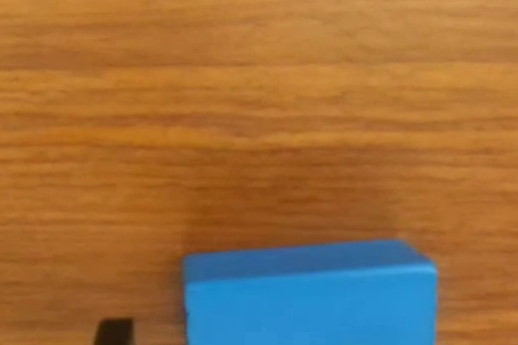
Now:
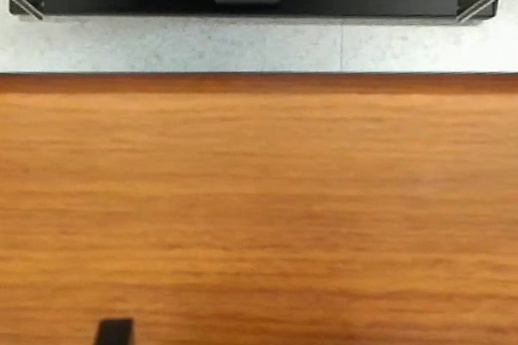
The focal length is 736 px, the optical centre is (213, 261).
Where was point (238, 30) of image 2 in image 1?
out of view
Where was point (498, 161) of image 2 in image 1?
out of view
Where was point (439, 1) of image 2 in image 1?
out of view
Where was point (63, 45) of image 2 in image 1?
out of view
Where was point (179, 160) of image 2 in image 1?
out of view
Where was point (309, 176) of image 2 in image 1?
out of view
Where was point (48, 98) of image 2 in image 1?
out of view
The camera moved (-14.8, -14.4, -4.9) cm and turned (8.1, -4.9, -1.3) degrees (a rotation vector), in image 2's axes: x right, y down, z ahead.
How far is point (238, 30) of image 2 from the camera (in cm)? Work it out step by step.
Match in image 1: out of view, so can't triangulate
Depth by eye ≈ 93.7 cm
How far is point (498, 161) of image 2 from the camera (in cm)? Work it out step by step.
Match in image 1: out of view, so can't triangulate
Depth by eye ≈ 22.6 cm
